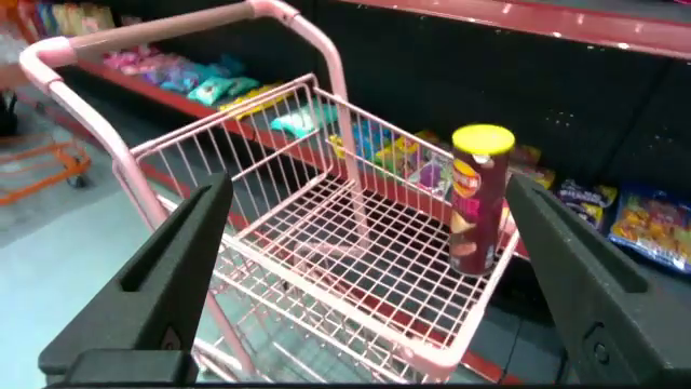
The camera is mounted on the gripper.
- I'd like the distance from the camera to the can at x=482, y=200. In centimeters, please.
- ~43.5 centimetres
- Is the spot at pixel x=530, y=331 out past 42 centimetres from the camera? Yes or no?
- yes
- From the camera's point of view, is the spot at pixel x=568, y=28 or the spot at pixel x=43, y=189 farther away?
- the spot at pixel x=43, y=189
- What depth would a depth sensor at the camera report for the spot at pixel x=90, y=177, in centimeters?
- ~169.9 centimetres
